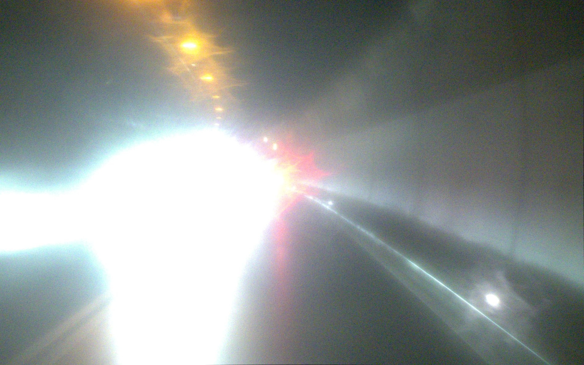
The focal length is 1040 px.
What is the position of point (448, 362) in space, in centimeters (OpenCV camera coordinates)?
(126, 145, 828)

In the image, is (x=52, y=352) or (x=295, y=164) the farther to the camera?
(x=295, y=164)

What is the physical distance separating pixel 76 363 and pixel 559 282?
18.8 ft

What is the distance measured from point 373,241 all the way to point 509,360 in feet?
38.9

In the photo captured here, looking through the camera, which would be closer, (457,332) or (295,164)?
(457,332)

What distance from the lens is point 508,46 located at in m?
15.3

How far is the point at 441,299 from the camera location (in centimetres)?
1161

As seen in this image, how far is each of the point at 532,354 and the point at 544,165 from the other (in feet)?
20.2

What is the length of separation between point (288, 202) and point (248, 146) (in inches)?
76.9

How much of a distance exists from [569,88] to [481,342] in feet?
14.3

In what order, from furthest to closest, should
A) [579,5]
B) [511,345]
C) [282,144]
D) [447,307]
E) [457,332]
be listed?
[282,144], [579,5], [447,307], [457,332], [511,345]

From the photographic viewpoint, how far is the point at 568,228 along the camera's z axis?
40.2ft

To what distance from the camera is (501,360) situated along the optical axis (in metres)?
8.12

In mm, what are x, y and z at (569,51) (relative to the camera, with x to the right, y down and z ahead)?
(3265, -1473, 12175)

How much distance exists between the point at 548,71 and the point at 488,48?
3.72 m

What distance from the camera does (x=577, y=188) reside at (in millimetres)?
12003

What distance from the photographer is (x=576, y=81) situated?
40.0 feet

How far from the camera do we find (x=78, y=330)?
9579mm

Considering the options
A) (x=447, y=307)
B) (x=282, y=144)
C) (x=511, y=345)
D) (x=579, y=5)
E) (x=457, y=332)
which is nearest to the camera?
(x=511, y=345)

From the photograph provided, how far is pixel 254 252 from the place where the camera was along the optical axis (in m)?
29.4

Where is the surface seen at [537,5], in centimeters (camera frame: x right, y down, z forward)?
(315, -218, 1323)

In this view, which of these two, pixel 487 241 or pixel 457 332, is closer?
pixel 457 332

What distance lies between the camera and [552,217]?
517 inches
